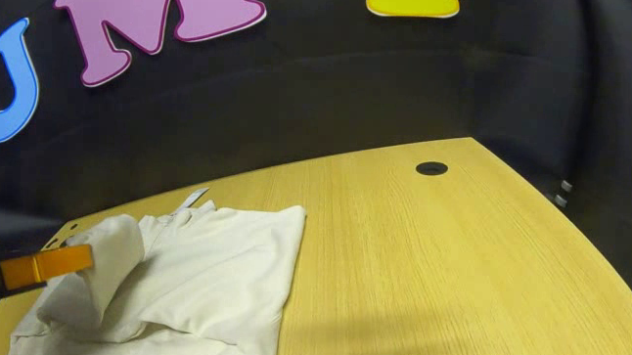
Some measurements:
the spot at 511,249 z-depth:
29.8 cm.
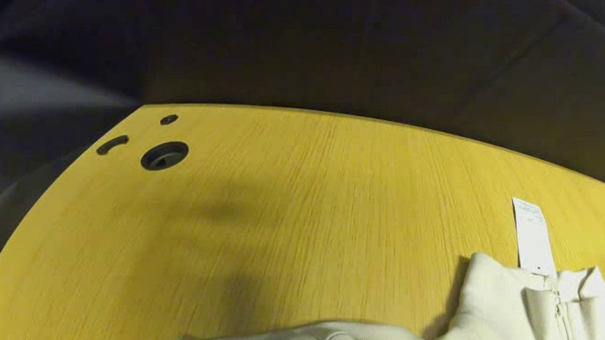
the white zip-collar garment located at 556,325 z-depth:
12.5 cm.
